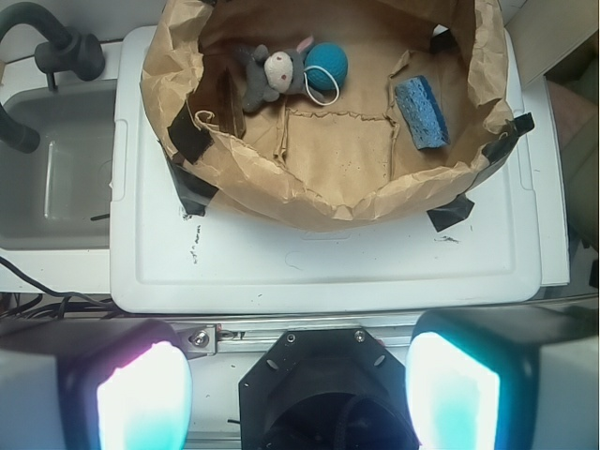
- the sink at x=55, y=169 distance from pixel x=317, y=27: 334mm
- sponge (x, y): x=421, y=112
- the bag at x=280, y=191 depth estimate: 168mm
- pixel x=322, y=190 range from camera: 294mm
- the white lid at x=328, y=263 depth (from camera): 289mm
